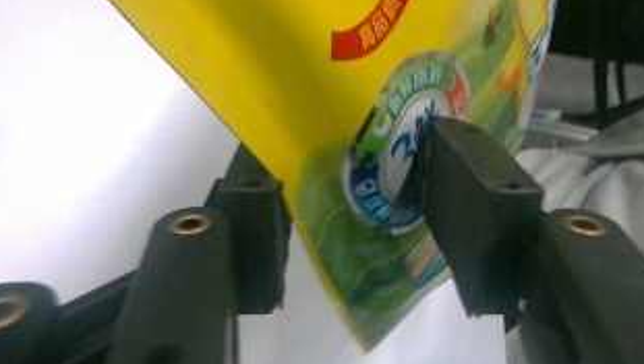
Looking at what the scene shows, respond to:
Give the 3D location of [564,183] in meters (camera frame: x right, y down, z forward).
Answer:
(0.176, 0.001, 0.321)

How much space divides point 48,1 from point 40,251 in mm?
220

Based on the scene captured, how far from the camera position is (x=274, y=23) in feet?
0.251

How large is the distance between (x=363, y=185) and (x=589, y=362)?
56 millimetres

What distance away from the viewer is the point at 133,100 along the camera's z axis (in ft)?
0.856

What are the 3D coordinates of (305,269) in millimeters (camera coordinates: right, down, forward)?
(-7, 39, 199)

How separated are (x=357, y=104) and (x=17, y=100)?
0.242 metres

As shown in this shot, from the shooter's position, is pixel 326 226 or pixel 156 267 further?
pixel 326 226

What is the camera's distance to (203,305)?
6.1 cm

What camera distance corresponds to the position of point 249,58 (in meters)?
0.078

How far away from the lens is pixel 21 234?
0.198 meters

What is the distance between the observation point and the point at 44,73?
0.270m

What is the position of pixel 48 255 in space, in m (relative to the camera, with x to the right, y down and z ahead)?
(-0.116, 0.031, 0.193)

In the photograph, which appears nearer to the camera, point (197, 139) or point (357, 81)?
point (357, 81)

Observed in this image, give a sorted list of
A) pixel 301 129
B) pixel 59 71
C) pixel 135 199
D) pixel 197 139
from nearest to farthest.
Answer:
1. pixel 301 129
2. pixel 135 199
3. pixel 197 139
4. pixel 59 71

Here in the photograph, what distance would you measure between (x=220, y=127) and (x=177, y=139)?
0.080 feet

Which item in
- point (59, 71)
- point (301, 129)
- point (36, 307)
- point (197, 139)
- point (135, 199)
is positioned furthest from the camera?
point (59, 71)

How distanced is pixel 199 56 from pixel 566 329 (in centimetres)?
7.2

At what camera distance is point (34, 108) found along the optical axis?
250 millimetres

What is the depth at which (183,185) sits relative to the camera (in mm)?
223

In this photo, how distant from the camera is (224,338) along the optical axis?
0.056m

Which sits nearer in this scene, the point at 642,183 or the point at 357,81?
the point at 357,81

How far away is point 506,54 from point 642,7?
336mm
